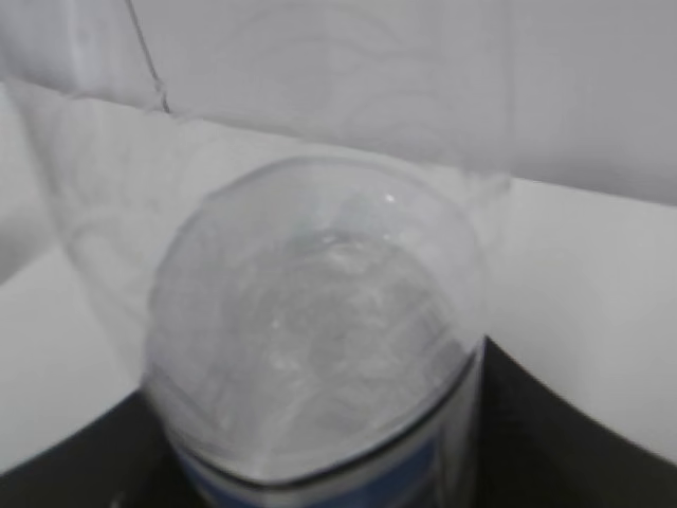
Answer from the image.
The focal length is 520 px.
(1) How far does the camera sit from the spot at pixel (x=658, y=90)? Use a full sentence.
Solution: In camera coordinates, the spot at pixel (x=658, y=90) has a depth of 25.2 centimeters.
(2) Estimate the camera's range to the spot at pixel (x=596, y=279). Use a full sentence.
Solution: The spot at pixel (x=596, y=279) lies at roughly 23.5 centimeters from the camera.
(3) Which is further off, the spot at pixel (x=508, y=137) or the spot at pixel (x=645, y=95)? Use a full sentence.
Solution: Comparing the spot at pixel (x=645, y=95) and the spot at pixel (x=508, y=137), the more distant object is the spot at pixel (x=508, y=137).
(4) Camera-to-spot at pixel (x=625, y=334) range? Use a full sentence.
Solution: The camera depth at the spot at pixel (x=625, y=334) is 21.1 centimeters.
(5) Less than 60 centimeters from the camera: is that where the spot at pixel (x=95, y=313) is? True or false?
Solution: True.
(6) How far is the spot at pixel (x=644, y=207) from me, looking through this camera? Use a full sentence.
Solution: The camera depth at the spot at pixel (x=644, y=207) is 26.7 centimeters.
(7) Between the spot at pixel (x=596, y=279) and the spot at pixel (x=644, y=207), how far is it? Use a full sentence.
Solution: The 3D distance between the spot at pixel (x=644, y=207) and the spot at pixel (x=596, y=279) comes to 6.1 centimeters.
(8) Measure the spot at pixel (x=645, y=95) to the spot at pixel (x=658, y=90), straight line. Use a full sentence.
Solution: Between the spot at pixel (x=645, y=95) and the spot at pixel (x=658, y=90), the distance is 0.6 centimeters.
